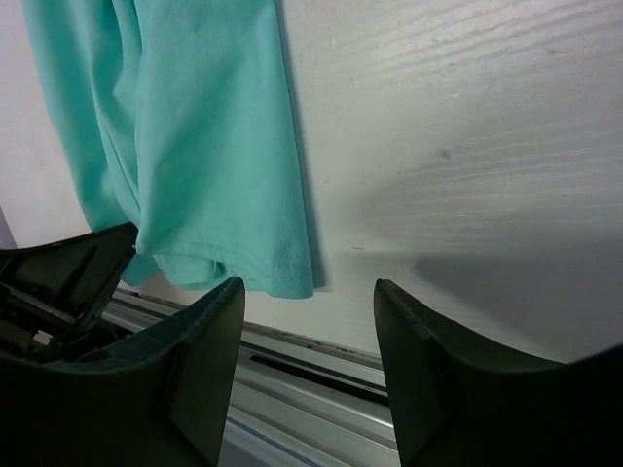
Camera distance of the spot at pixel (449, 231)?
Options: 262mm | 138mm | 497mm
138mm
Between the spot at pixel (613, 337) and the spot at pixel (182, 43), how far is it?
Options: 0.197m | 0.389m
0.197m
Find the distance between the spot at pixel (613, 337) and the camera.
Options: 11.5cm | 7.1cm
11.5cm
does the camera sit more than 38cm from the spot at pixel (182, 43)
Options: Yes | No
No
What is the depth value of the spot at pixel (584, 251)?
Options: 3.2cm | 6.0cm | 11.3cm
11.3cm
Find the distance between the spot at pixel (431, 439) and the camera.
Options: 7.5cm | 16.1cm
7.5cm
